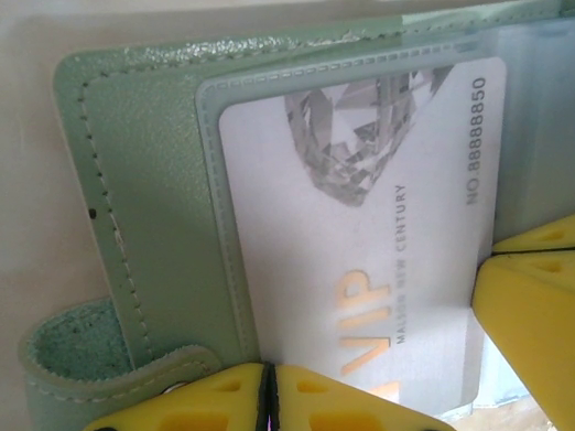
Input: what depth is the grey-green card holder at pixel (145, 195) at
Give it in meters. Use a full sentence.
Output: Along the camera's viewing axis, the grey-green card holder at pixel (145, 195) is 0.069 m out.
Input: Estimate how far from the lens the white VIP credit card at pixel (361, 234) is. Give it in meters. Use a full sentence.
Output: The depth of the white VIP credit card at pixel (361, 234) is 0.086 m.
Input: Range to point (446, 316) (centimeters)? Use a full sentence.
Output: Point (446, 316) lies at roughly 10.2 cm from the camera.
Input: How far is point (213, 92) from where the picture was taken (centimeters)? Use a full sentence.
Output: Point (213, 92) appears at a camera distance of 6.9 cm.
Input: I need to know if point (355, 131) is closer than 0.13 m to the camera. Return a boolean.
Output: True
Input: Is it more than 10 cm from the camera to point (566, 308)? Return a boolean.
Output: False
